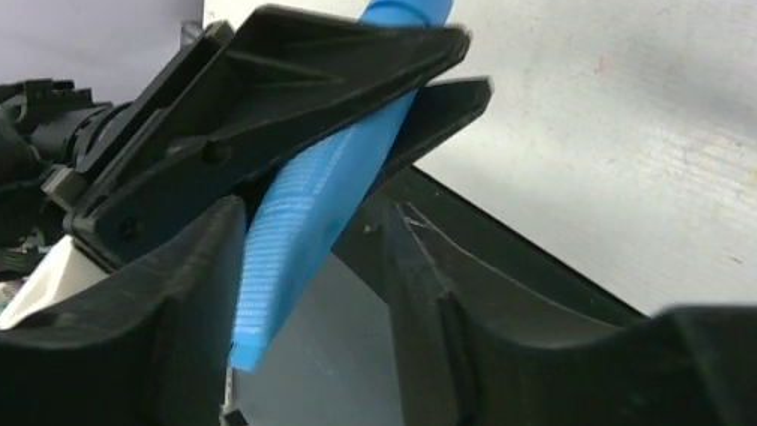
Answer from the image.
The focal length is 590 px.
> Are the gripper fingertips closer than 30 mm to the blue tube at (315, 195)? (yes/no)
Yes.
